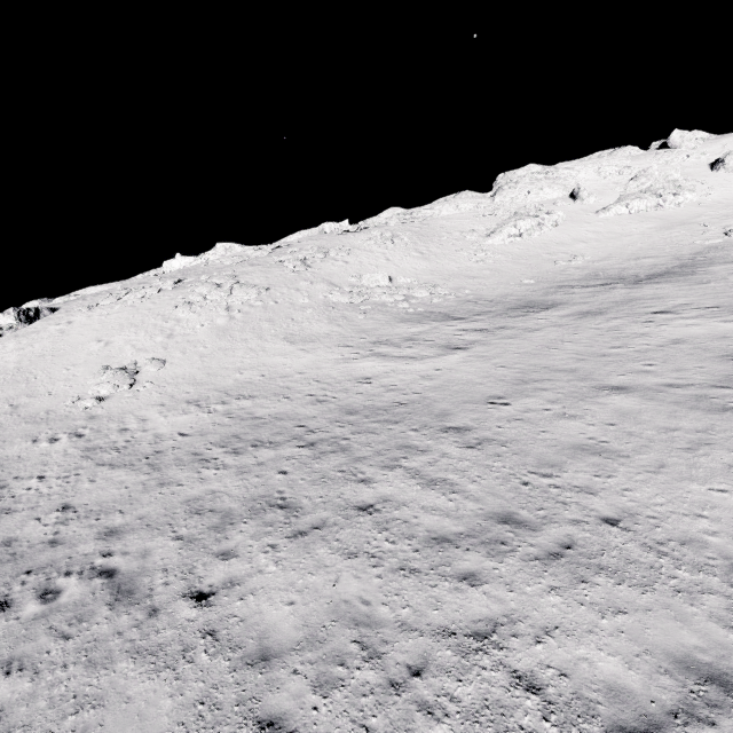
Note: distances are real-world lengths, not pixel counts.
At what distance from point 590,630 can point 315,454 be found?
342 inches

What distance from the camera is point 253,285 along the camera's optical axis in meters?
32.8

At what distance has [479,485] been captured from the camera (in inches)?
396

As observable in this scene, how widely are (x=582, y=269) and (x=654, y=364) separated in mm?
23063

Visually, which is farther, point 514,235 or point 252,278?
point 514,235

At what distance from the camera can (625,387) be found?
45.1 feet

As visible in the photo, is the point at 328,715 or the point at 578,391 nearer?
the point at 328,715

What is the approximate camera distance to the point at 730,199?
42719 mm

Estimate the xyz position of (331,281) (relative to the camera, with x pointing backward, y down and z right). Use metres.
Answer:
(-34.31, -7.99, -3.27)

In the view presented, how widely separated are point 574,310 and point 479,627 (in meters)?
22.0

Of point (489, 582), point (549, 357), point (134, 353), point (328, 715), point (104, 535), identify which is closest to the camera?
point (328, 715)

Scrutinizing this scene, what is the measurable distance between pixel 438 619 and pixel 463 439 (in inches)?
240

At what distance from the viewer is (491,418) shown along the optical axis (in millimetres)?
13070

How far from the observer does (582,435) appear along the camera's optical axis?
1145 cm

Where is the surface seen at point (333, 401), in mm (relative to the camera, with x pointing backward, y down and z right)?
(-16641, 1586, -1482)

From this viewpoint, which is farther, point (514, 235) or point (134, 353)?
point (514, 235)

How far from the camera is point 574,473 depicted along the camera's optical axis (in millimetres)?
9945

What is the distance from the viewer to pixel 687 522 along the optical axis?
810 cm

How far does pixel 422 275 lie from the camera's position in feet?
119

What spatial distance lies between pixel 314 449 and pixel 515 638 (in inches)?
325

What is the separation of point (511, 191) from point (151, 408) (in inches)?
2349

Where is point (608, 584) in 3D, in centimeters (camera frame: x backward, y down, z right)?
(-702, 418, 464)

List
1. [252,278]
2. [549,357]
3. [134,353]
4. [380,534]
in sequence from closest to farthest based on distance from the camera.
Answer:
[380,534] → [549,357] → [134,353] → [252,278]
